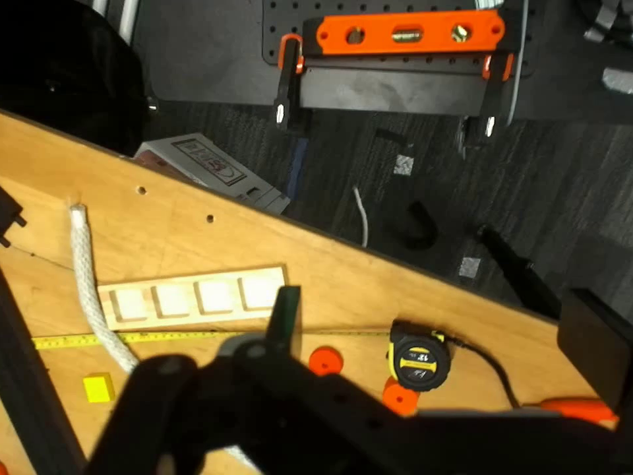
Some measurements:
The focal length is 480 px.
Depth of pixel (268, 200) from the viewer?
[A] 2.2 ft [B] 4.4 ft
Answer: B
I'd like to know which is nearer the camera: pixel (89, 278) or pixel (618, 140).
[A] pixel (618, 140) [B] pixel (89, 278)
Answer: B
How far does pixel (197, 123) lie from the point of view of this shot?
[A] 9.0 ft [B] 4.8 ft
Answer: B
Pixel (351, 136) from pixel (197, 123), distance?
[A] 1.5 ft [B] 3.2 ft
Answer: A
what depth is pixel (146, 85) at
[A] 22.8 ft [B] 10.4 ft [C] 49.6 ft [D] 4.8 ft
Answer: D
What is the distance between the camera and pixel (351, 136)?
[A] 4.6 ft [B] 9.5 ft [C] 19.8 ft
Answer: A
